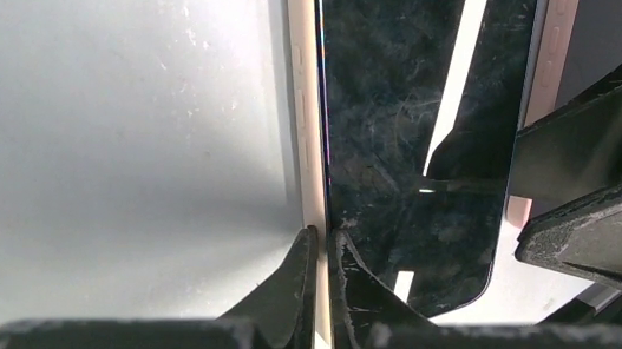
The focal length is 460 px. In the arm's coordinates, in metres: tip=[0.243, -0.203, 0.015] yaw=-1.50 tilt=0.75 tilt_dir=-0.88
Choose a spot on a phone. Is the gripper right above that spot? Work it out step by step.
Phone: at (420, 76)
Going straight down, the gripper lands at: (307, 228)
Offset right in the picture ~ 0.030 m
Offset up in the picture ~ 0.050 m
Picture right, in the arm's axes = (cos(yaw), sin(yaw)) = (cos(-1.50), sin(-1.50)) = (0.071, -0.997)
Picture up, in the arm's axes = (-sin(yaw), cos(yaw)) = (0.997, 0.071)
Move = offset right * picture right + offset up * picture up = 0.030 * (0.071, -0.997) + 0.050 * (0.997, 0.071) = (0.052, -0.026) m
New position = tip + move = (0.243, -0.203) + (0.052, -0.026) = (0.295, -0.229) m
Distance to move = sqrt(0.052**2 + (-0.026)**2) = 0.058 m
Lined up (within 0.02 m)? 0.058 >= 0.02, so no
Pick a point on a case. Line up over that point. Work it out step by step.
Case: at (301, 76)
Going straight down, the gripper lands at: (307, 228)
Offset right in the picture ~ -0.004 m
Offset up in the picture ~ 0.053 m
Picture right, in the arm's axes = (cos(yaw), sin(yaw)) = (cos(-1.50), sin(-1.50)) = (0.071, -0.997)
Picture up, in the arm's axes = (-sin(yaw), cos(yaw)) = (0.997, 0.071)
Move = offset right * picture right + offset up * picture up = -0.004 * (0.071, -0.997) + 0.053 * (0.997, 0.071) = (0.053, 0.008) m
New position = tip + move = (0.243, -0.203) + (0.053, 0.008) = (0.296, -0.195) m
Distance to move = sqrt(0.053**2 + 0.008**2) = 0.054 m
Already lined up (within 0.02 m)? 0.054 >= 0.02, so no
